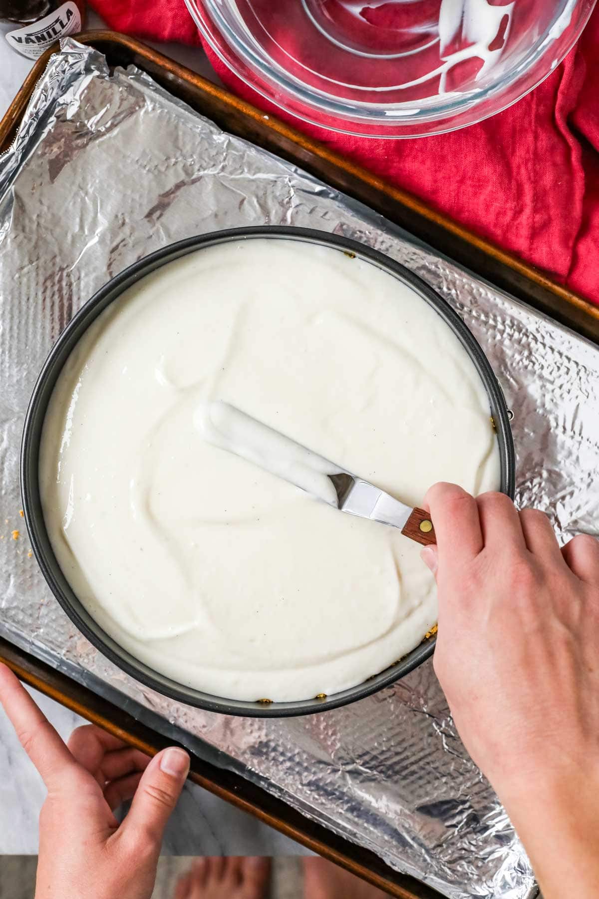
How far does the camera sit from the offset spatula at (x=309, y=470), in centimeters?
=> 51.7 cm
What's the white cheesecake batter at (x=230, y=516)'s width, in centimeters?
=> 22.4 cm
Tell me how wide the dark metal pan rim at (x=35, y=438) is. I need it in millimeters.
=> 235 mm
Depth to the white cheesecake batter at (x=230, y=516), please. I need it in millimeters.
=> 528 mm
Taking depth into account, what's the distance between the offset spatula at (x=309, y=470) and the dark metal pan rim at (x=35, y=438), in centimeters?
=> 13.6 cm
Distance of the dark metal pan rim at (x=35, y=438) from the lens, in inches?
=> 21.1 in
